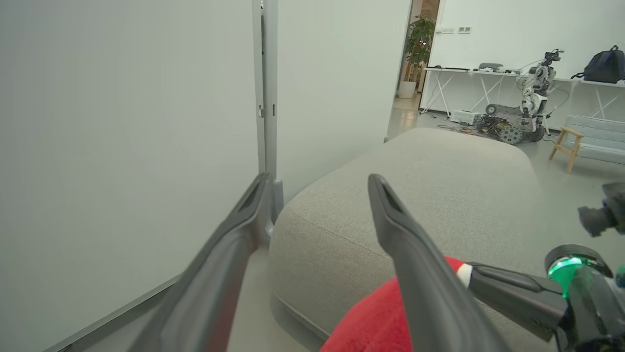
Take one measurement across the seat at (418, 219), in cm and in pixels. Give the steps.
Physical size: about 71.9 cm
Endpoints: (268, 262), (539, 185)
Size in pixels = sqrt((539 - 268)^2 + (262 - 185)^2) = 282 px
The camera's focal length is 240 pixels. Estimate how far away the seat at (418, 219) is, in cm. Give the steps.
Distance from the camera = focal length * physical size / size in pixels = 240 * 71.9 / 282 = 61.2 cm
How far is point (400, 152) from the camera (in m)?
0.789
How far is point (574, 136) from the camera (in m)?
1.811
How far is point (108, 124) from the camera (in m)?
0.425
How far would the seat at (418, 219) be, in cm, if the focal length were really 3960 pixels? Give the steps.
Distance from the camera = focal length * physical size / size in pixels = 3960 * 71.9 / 282 = 1009.7 cm
